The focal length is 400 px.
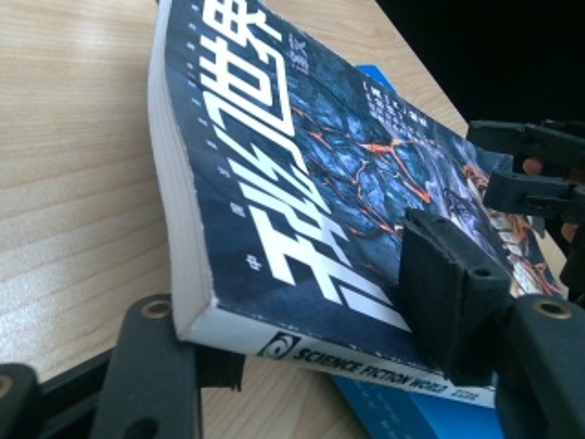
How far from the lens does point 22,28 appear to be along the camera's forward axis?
16.3 centimetres

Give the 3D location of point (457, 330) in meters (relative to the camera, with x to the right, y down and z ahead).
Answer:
(0.032, 0.021, 0.077)

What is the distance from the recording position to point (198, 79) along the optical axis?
0.372 ft

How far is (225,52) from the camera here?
0.480 feet

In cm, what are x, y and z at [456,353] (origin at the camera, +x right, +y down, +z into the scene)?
(3.3, 2.7, 7.9)

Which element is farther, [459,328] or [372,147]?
[372,147]

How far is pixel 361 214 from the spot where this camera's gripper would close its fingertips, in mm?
40

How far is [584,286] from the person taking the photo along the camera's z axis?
288 millimetres

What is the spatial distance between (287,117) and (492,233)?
0.144 meters

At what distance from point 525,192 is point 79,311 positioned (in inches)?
8.95

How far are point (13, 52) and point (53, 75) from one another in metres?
0.016

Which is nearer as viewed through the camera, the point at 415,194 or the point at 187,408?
the point at 187,408

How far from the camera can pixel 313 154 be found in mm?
152

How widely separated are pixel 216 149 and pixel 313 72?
0.117m

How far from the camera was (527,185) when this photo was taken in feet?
0.728

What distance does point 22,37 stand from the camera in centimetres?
16.1

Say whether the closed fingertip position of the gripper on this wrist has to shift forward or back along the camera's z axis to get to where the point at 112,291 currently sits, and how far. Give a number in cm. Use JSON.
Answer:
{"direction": "forward", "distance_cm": 2.3}

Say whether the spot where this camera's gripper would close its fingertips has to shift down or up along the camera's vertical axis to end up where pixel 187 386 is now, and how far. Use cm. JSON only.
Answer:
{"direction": "down", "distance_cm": 1.7}

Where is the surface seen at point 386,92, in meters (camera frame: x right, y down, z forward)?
(0.056, -0.076, 0.237)

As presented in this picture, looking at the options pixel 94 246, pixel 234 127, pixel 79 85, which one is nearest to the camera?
pixel 234 127

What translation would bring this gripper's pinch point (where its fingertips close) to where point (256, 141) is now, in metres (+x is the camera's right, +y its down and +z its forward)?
(-0.019, -0.029, 0.002)

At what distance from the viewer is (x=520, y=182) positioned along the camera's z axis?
22.1 cm

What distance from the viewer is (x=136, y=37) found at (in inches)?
8.00

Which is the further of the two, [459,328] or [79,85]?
[79,85]

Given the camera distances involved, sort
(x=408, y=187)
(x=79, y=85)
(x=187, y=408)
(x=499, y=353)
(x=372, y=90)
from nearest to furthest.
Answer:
(x=187, y=408) → (x=499, y=353) → (x=79, y=85) → (x=408, y=187) → (x=372, y=90)

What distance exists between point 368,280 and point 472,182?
181 millimetres

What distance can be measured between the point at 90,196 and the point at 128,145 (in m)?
0.032
